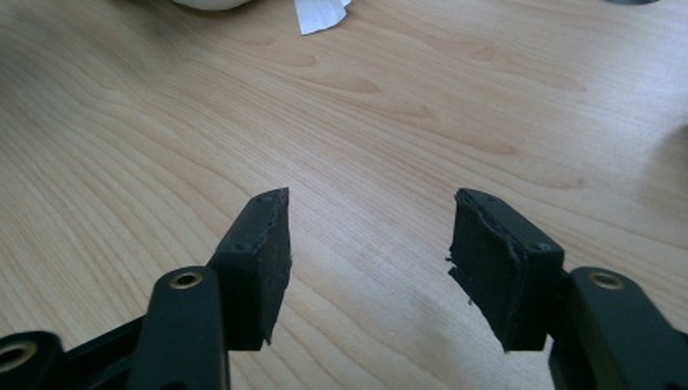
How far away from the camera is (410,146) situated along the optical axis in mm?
187

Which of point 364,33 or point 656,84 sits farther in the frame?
point 364,33

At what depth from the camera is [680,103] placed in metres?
0.178

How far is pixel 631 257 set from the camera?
0.144 m

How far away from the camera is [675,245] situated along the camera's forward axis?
14.4 cm

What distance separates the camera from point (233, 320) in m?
0.073

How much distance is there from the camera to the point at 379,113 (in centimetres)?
20.1

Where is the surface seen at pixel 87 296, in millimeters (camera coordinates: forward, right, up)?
(167, -122, -48)

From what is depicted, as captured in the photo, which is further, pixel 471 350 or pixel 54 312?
pixel 54 312

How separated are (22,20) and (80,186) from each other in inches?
9.04

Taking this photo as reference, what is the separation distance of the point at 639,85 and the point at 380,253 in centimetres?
16.6

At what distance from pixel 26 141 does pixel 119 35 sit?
4.30 inches

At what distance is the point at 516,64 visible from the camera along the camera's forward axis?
206mm

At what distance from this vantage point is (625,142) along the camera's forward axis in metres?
0.171

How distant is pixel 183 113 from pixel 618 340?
0.767ft

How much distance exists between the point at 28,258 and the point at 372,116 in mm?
197

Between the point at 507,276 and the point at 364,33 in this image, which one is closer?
the point at 507,276

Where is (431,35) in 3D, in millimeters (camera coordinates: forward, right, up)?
(230, 57, 104)

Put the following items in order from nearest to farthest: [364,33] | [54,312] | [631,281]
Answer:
[631,281] → [54,312] → [364,33]

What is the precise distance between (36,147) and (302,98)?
17.4 cm

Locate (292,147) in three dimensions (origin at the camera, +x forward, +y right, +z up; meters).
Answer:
(0.197, -0.028, 0.026)

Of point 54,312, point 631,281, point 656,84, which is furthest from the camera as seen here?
point 656,84

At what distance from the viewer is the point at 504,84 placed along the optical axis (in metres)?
0.200
